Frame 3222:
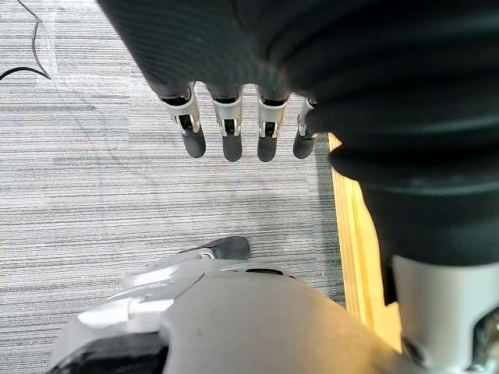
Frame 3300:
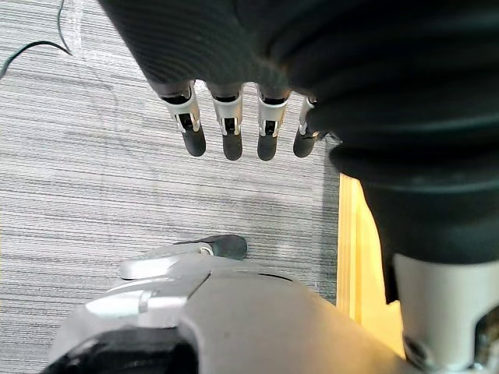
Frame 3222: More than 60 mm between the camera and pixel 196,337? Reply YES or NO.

YES

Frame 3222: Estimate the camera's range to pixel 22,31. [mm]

around 620 mm

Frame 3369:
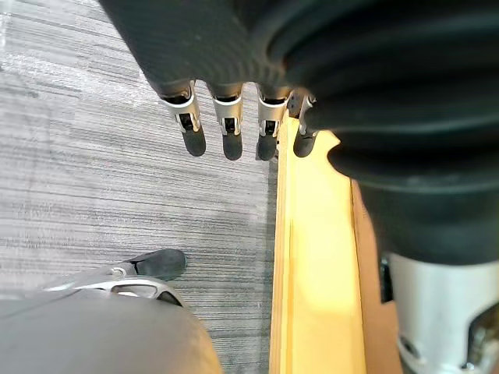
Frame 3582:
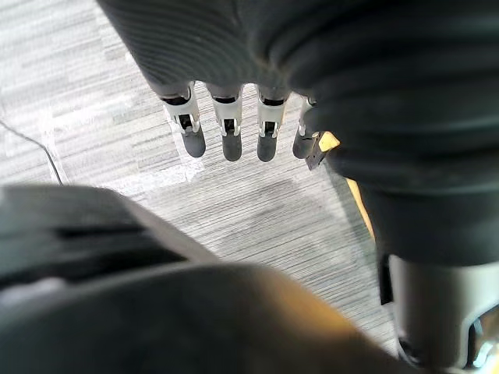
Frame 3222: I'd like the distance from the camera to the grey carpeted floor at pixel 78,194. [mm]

around 567 mm

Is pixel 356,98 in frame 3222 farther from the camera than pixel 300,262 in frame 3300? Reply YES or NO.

NO

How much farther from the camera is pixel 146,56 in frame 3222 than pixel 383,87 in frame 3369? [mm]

41 mm

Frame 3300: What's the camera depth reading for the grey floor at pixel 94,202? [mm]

around 558 mm

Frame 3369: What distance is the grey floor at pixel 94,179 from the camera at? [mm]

around 546 mm

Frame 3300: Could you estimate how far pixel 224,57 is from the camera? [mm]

around 76 mm

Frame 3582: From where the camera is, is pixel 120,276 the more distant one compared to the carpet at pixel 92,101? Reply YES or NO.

NO

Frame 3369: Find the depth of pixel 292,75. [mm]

around 68 mm

